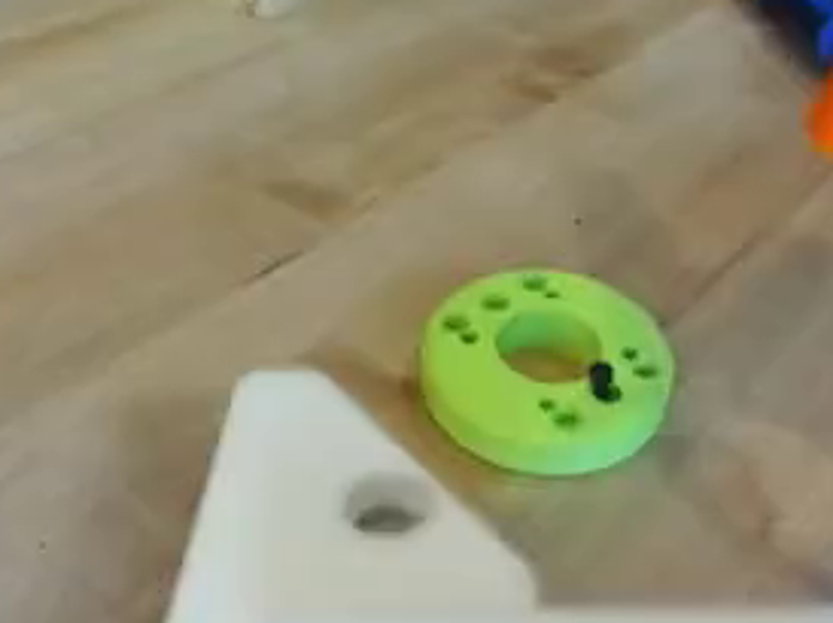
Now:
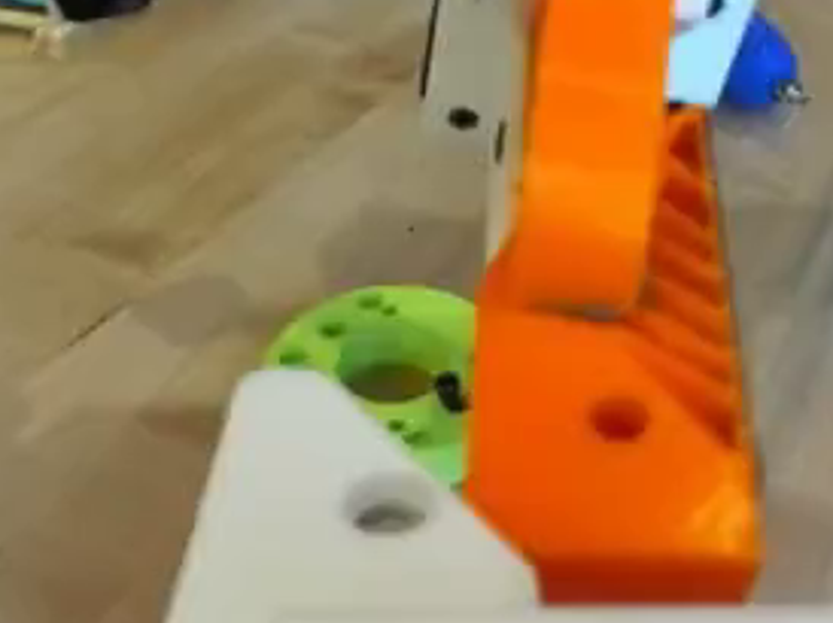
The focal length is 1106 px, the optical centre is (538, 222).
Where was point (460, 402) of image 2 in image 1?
[610, 392]
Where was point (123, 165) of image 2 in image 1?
[314, 122]
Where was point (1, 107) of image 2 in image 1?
[210, 54]
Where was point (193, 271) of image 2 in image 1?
[368, 230]
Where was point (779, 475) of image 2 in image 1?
out of view
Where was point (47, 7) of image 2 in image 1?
out of view
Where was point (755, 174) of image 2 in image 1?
out of view
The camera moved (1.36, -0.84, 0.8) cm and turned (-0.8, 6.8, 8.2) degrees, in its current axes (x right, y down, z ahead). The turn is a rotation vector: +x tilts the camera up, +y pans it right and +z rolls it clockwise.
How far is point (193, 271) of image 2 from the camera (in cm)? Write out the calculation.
Same point in image 1: (368, 230)
Lens distortion: small
Corrected for the turn = (368, 230) rotated by (0.8, -6.8, -8.2) degrees = (233, 249)
Disparity in x = 233 - 193 = 40 px
Pixels from centre = 233 - 538 = -305 px
Depth = (focal length * move right - pixels from centre * move ahead) / disparity = (1106 * 1.36 - (-305) * 0.8) / 40 = (1504.16 - (-244)) / 40 = 1748.16 / 40 = 43.7 cm
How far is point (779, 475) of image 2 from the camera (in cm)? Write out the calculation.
Same point in image 1: out of view, so can't triangulate
Estimated depth ~ 37.2 cm
